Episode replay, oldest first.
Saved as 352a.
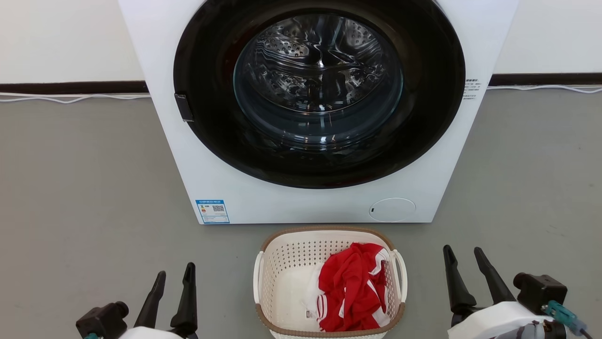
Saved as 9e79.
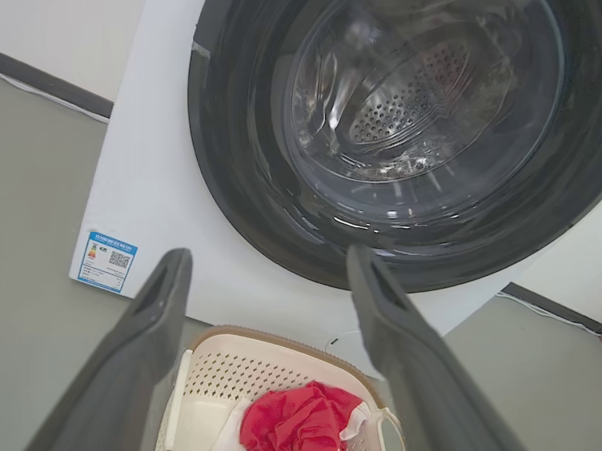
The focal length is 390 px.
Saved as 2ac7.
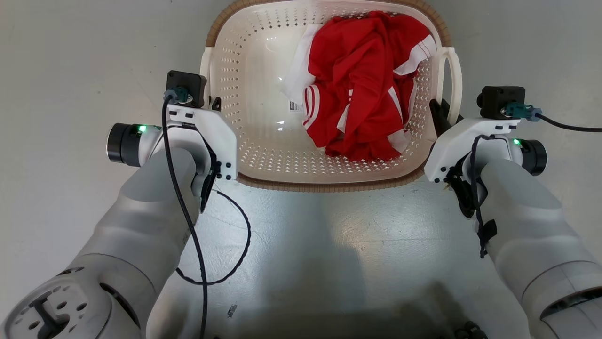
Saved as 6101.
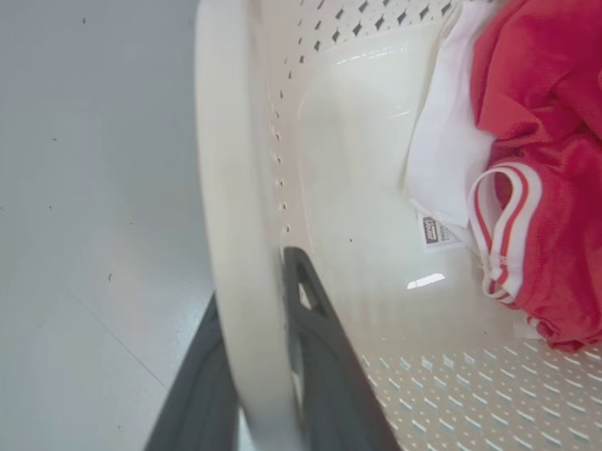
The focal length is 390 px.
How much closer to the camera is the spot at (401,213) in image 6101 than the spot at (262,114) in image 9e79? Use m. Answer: 0.197 m.
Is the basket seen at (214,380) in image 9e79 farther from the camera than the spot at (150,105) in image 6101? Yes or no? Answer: Yes.
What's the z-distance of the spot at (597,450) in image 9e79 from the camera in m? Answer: 0.980 m.
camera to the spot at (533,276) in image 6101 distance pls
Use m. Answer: 0.201 m.
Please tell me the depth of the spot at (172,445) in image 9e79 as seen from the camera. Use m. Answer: 0.392 m.
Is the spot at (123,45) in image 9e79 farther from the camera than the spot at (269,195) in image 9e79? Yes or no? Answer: Yes.
